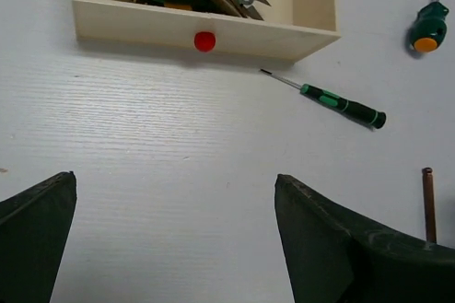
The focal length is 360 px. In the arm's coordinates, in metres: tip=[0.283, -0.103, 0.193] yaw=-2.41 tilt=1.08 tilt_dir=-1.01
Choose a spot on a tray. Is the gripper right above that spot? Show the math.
Tray: pixel (138, 20)
Spot straight below the gripper: (122, 193)
Gap right in the picture ≈ 0.002 m
Gap up in the picture ≈ 0.134 m
Picture right, in the arm's axes = (cos(yaw), sin(yaw)) = (cos(-2.41), sin(-2.41)) = (-0.744, -0.668)
Picture up, in the arm's axes = (-sin(yaw), cos(yaw)) = (0.668, -0.744)
Move = gap right · picture right + gap up · picture up = 0.002 · (-0.744, -0.668) + 0.134 · (0.668, -0.744) = (0.088, -0.101) m
Goal = tip + move = (0.283, -0.103) + (0.088, -0.101) = (0.371, -0.204) m
Distance to move = √(0.088² + (-0.101)²) = 0.134 m
Lined up (within 0.02 m)? 0.134 ≥ 0.02, so no
